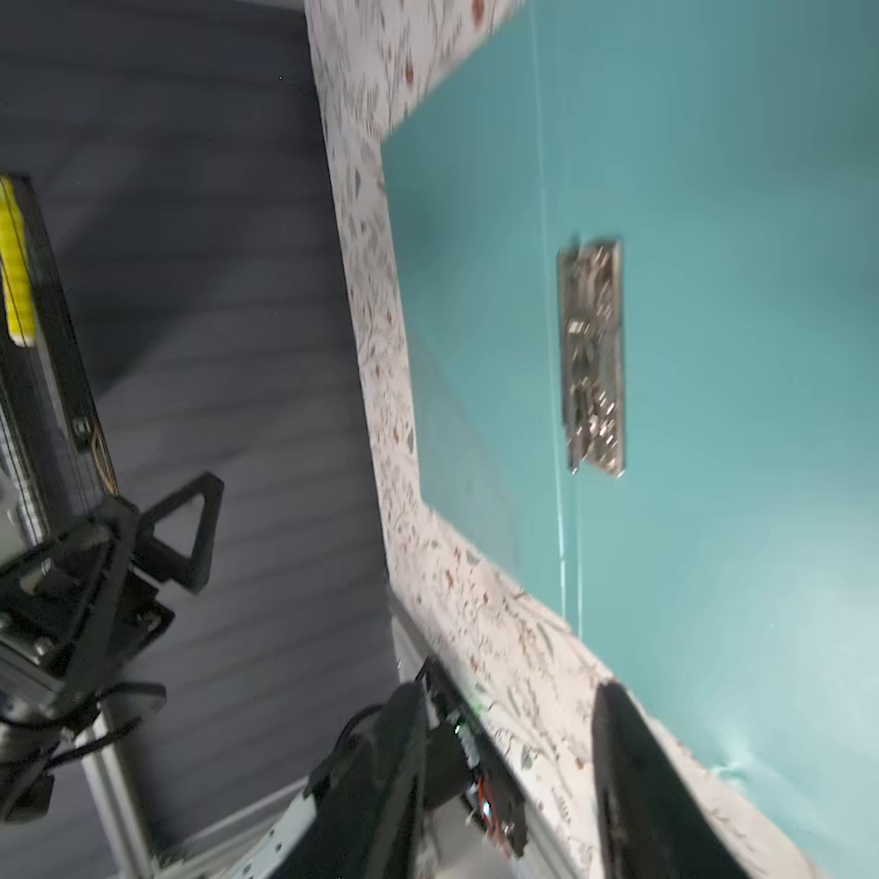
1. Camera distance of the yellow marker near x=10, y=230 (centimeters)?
The depth is 38.2 cm.
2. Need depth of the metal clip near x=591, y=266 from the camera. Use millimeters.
Roughly 222 mm from the viewpoint.
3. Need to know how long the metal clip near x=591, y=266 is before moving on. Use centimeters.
Estimated 9.9 cm.
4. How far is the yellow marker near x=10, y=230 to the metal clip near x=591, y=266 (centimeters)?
About 45.9 cm apart.
